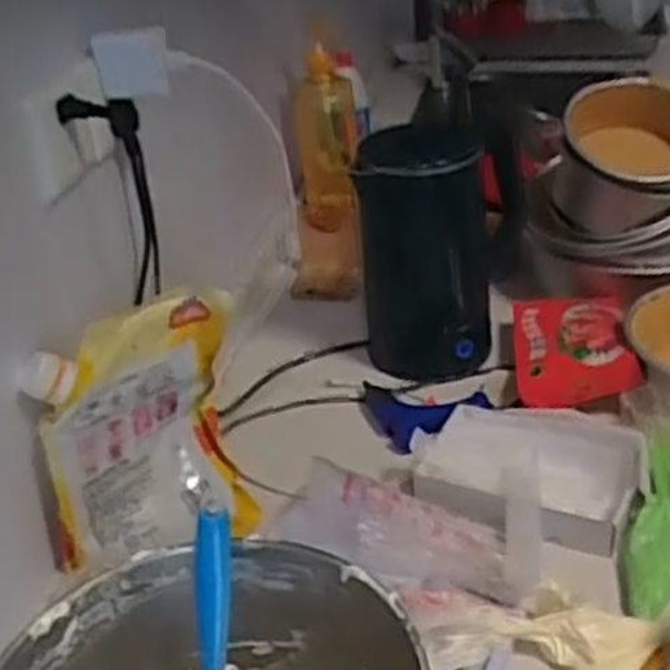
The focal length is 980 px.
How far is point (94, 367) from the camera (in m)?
0.776
